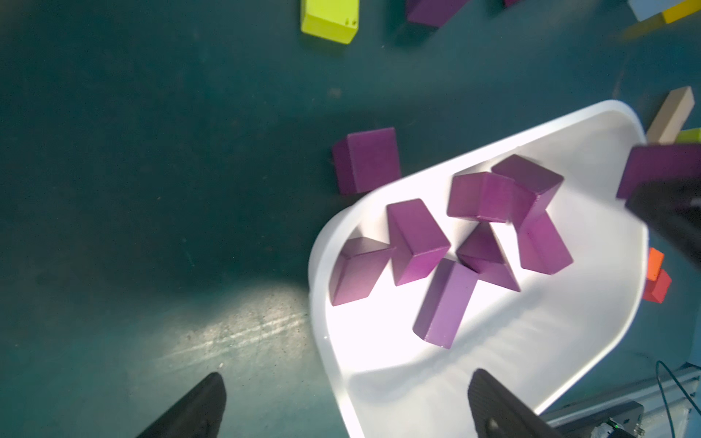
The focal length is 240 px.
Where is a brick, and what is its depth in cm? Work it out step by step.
Pixel: (449, 294)
Opposite edges: (425, 295), (464, 311)
Apparent span = sqrt((464 - 425)**2 + (311 - 295)**2) = 42 px
Actual span ~ 3.2 cm
Depth = focal length * actual span / apparent span = 240 * 3.2 / 42 = 18.3 cm
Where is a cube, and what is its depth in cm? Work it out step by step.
Pixel: (417, 238)
Opposite edges: (412, 199), (424, 277)
Apparent span = sqrt((424 - 412)**2 + (277 - 199)**2) = 79 px
Actual span ~ 5.2 cm
Depth = focal length * actual span / apparent span = 240 * 5.2 / 79 = 15.8 cm
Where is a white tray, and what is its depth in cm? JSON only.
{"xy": [539, 335], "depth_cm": 20.2}
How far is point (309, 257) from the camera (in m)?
0.157
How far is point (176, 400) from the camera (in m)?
0.141
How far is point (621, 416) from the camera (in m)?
0.329
